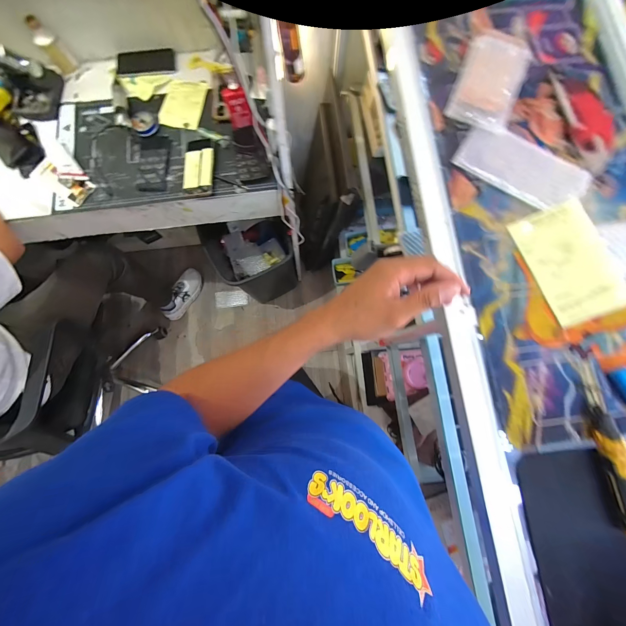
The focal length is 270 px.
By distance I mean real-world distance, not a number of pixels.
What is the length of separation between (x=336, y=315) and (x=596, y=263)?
1.140 ft

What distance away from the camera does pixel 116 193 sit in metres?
0.70

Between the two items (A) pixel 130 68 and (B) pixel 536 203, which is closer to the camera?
(B) pixel 536 203

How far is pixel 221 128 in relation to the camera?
0.71m

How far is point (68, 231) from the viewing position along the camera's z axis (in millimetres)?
780

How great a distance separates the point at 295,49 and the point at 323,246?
696mm

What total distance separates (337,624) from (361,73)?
1.16m

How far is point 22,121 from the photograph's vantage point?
28.61 inches

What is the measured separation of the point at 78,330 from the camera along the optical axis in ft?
2.89

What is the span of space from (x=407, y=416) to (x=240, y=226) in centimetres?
103.3

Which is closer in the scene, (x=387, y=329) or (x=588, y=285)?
(x=387, y=329)

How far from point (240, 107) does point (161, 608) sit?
84.8cm

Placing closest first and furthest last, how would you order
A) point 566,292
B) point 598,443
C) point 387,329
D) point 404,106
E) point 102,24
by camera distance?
point 387,329
point 598,443
point 566,292
point 404,106
point 102,24

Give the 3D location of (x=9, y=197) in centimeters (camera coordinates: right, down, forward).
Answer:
(-78.2, -29.6, 70.1)

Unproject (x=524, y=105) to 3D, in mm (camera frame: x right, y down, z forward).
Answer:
(315, -310, 406)

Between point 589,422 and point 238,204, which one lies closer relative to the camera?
point 589,422

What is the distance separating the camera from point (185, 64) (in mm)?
762

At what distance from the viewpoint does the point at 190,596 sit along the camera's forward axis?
0.341 ft

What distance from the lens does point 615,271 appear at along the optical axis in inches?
13.71

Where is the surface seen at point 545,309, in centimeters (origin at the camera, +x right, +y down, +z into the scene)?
(30.8, -0.4, 36.0)

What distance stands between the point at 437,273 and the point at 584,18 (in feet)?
1.77

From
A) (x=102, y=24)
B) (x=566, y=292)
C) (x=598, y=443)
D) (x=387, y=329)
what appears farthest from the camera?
(x=102, y=24)

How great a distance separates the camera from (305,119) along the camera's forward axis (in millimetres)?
1026
